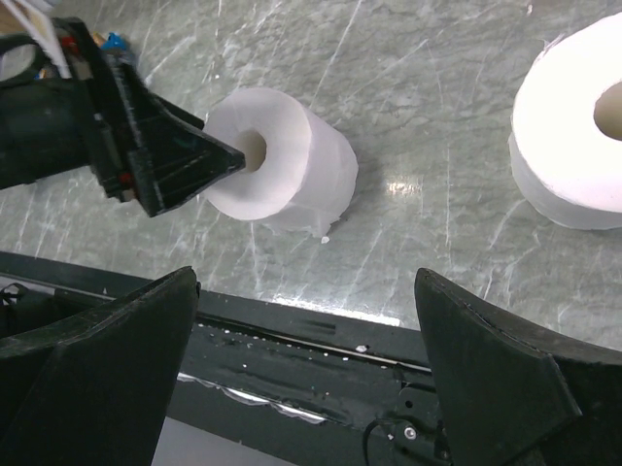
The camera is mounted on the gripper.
Is it pixel (190, 419) or pixel (95, 442) that's closer to the camera?
Answer: pixel (95, 442)
Can you see the black rail?
Answer: yes
Looking at this photo, what's the depth of pixel (363, 241) (inches)?
Answer: around 14.3in
